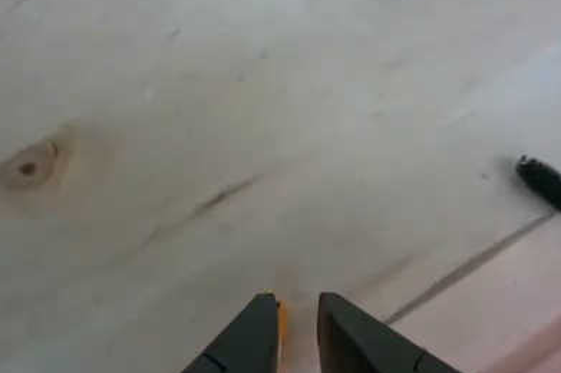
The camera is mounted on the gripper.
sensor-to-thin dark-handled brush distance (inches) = 4.7
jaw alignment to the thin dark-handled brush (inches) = right by 2.6, then up by 1.0
